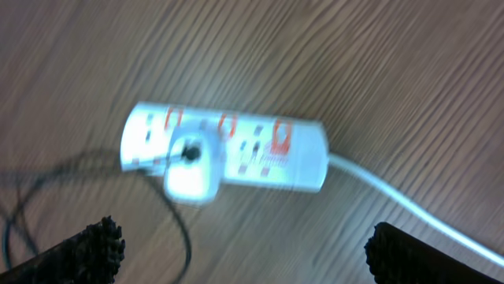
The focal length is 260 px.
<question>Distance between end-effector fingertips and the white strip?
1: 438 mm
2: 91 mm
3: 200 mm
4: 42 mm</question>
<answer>3: 200 mm</answer>
